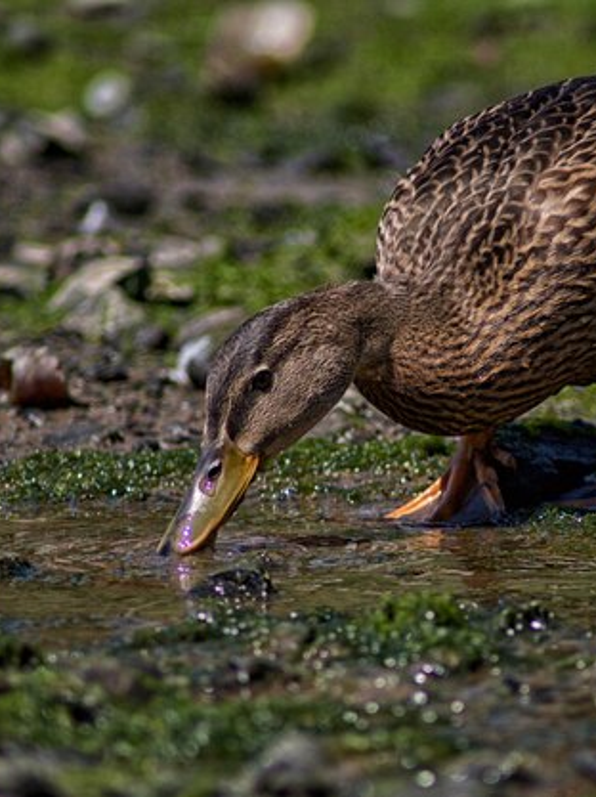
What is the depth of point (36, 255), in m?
12.539
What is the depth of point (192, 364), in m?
9.766
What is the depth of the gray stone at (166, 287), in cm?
1123.8
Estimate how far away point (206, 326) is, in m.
10.438
